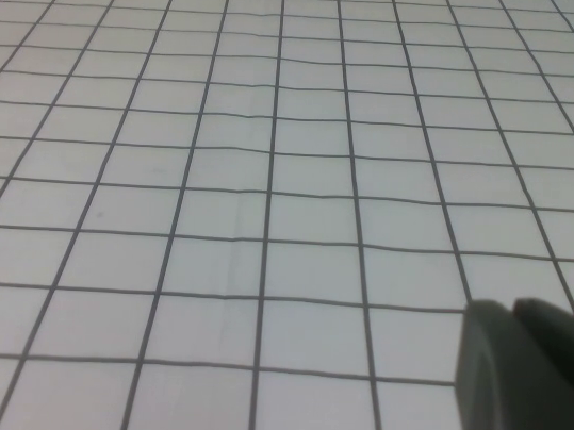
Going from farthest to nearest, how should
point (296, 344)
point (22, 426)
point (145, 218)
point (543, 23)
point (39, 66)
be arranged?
point (543, 23) > point (39, 66) > point (145, 218) > point (296, 344) > point (22, 426)

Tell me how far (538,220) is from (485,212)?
1.16 inches

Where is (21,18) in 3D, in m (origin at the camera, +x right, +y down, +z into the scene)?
(-0.224, -0.166, 0.542)

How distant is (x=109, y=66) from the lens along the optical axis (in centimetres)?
48.7

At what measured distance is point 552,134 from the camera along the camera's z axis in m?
0.447

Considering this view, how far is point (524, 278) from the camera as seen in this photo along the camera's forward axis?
1.117 ft

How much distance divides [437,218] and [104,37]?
31.5cm

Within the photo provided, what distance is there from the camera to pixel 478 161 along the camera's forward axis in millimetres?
419

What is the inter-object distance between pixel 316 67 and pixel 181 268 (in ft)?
0.782

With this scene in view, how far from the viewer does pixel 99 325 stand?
11.83 inches

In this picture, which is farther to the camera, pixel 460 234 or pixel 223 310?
pixel 460 234

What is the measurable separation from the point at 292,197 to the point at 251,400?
5.52 inches

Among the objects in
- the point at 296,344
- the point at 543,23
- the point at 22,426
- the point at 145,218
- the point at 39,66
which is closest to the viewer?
the point at 22,426

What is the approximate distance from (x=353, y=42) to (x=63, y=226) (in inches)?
11.85

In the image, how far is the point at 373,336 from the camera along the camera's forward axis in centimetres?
30.5

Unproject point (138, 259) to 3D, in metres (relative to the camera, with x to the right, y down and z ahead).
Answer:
(-0.077, 0.023, 0.334)

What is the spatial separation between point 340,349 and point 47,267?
0.154 m

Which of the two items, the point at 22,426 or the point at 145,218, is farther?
the point at 145,218

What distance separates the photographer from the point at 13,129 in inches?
16.36

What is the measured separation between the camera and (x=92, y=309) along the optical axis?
12.10 inches

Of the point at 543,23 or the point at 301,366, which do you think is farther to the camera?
the point at 543,23

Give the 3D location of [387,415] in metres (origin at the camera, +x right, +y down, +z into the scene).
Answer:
(0.042, 0.085, 0.274)

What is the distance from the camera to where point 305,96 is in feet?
1.545
